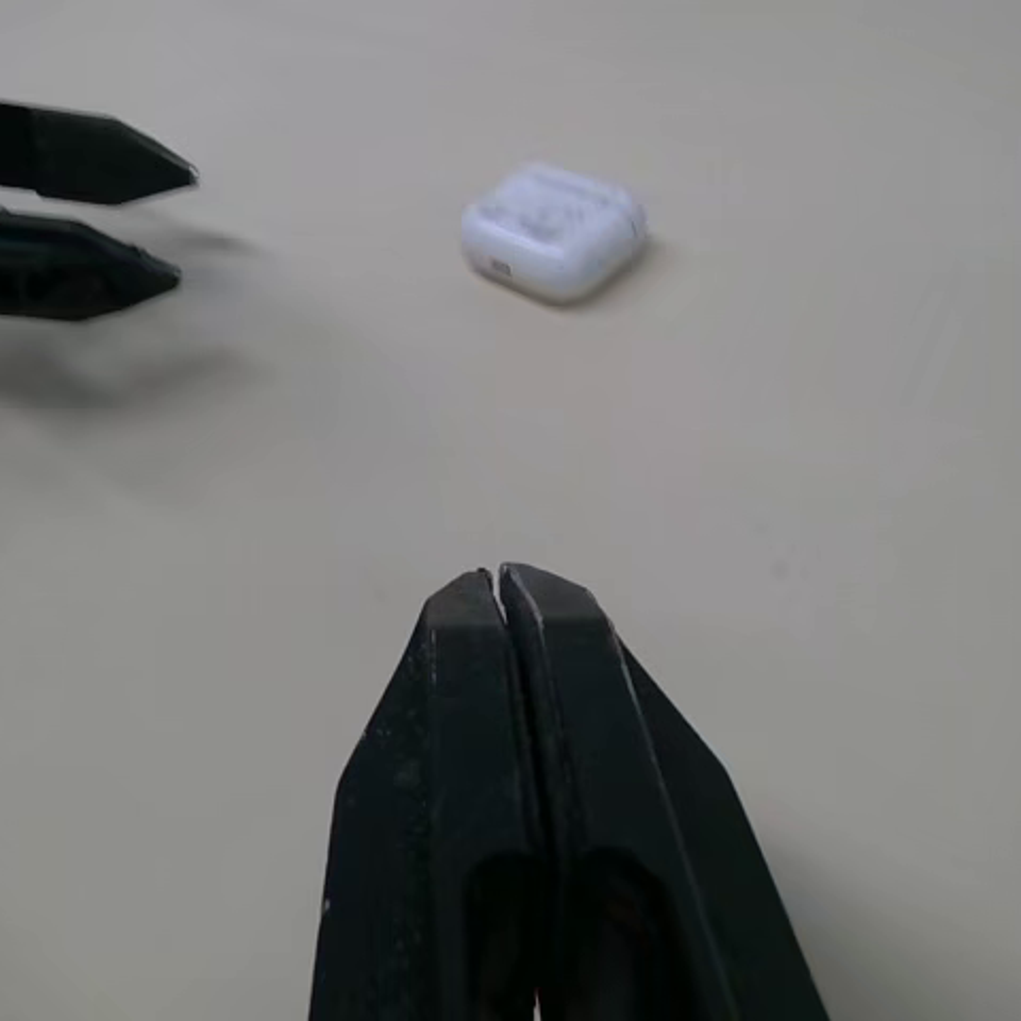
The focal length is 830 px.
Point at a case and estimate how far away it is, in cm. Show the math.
Position in the image: (554, 230)
Opposite edges: (470, 204), (632, 263)
Size in pixels = √((632 - 470)² + (263 - 204)²) = 172 px
Physical size ≈ 5.5 cm
Distance from the camera = focal length · physical size / size in pixels = 830 · 5.5 / 172 = 26.5 cm
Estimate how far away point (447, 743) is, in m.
0.065
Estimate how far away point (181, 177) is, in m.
0.293
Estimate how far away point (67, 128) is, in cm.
27.6
